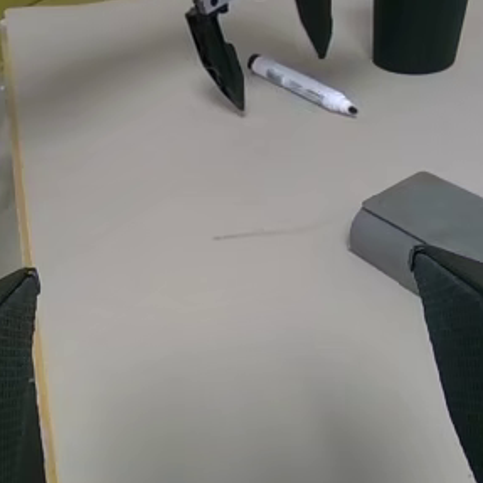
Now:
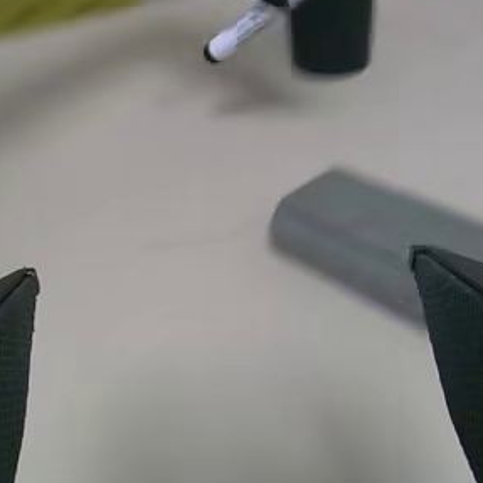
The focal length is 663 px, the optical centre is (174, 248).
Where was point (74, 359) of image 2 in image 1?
[140, 348]
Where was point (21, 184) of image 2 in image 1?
[88, 159]
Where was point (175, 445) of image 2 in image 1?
[242, 449]
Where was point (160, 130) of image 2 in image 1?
[233, 115]
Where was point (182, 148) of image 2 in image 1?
[255, 137]
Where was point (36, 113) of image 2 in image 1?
[105, 86]
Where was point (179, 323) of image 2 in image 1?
[248, 322]
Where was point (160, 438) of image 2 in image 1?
[227, 440]
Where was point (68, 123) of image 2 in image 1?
[137, 100]
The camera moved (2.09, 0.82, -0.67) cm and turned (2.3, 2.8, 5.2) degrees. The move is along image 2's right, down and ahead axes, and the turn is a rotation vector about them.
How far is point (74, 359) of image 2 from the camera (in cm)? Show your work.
Match in image 1: (140, 348)
Lens distortion: small
With the camera's turn undone = (140, 348) rotated by (-2.3, -2.8, -5.2) degrees = (118, 380)
Parallax in x = 118 − 74 = 44 px
Pixels from centre = 118 − 174 = -56 px
Depth = (focal length × move right − pixels from centre × move ahead) ÷ parallax = (663 × 2.09 − (-56) × (-0.67)) ÷ 44 = (1385.67 − 37.52) ÷ 44 = 1348.15 ÷ 44 = 30.6 cm
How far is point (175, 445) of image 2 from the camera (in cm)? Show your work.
Match in image 1: (242, 449)
Lens distortion: small
With the camera's turn undone = (242, 449) rotated by (-2.3, -2.8, -5.2) degrees = (229, 472)
Parallax in x = 229 − 175 = 54 px
Pixels from centre = 229 − 174 = 55 px
Depth = (focal length × move right − pixels from centre × move ahead) ÷ parallax = (663 × 2.09 − 55 × (-0.67)) ÷ 54 = (1385.67 − (-36.85)) ÷ 54 = 1422.52 ÷ 54 = 26.3 cm
